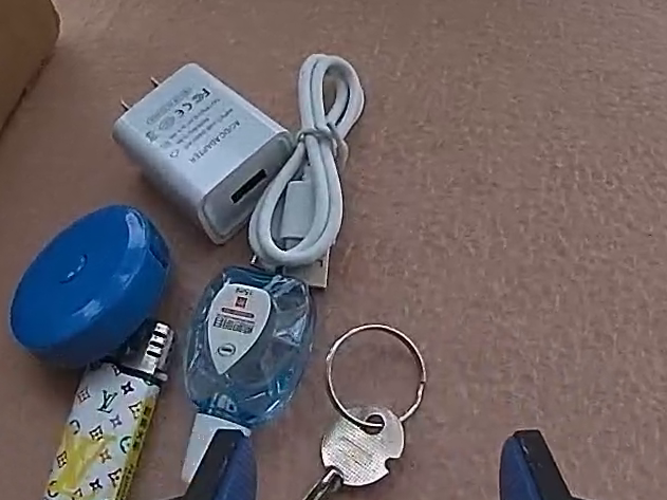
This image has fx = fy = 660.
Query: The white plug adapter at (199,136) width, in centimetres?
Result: I'd put it at 3.5 centimetres.
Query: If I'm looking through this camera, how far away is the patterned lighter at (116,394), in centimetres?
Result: Roughly 15.4 centimetres from the viewpoint.
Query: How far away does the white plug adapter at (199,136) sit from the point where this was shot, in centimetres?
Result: Roughly 17.4 centimetres.
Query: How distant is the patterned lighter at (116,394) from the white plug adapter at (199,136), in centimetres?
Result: They're about 7.3 centimetres apart.
